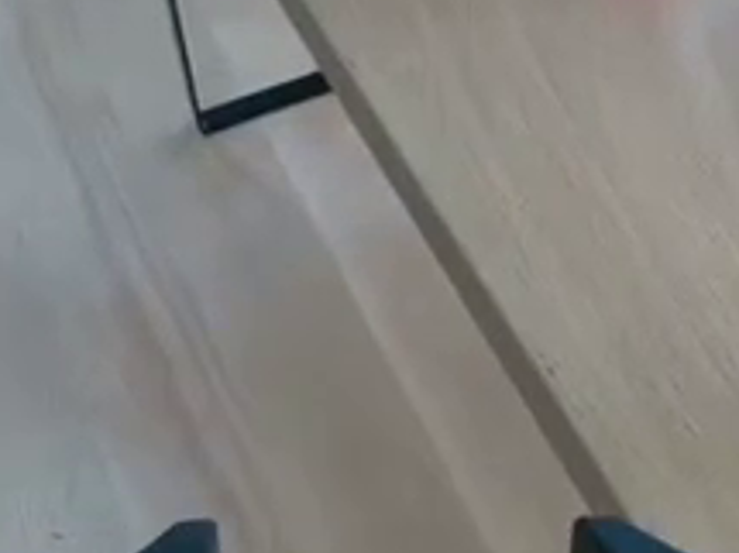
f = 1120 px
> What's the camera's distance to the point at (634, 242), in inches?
About 7.1in
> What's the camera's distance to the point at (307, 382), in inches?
About 13.3in
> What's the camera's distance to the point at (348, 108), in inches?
About 8.3in
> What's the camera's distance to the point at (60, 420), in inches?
About 13.1in
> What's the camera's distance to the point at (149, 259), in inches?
About 14.5in
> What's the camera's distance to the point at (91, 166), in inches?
About 15.6in
